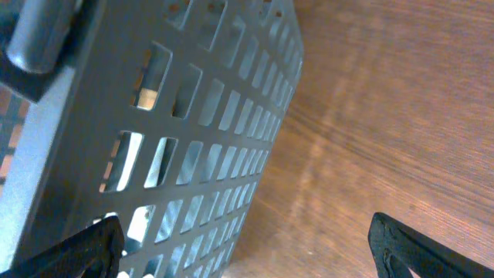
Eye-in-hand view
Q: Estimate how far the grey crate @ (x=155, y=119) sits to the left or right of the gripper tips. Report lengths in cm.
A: 4.3 centimeters left, approximately.
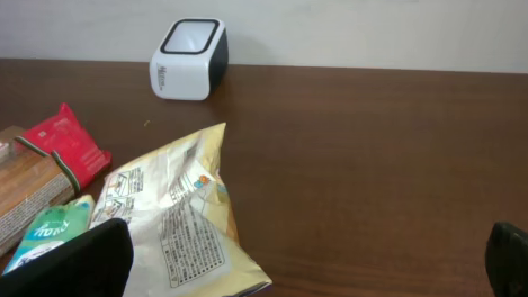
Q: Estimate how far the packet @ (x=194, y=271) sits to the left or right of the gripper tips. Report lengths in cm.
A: 7.1 centimeters left, approximately.
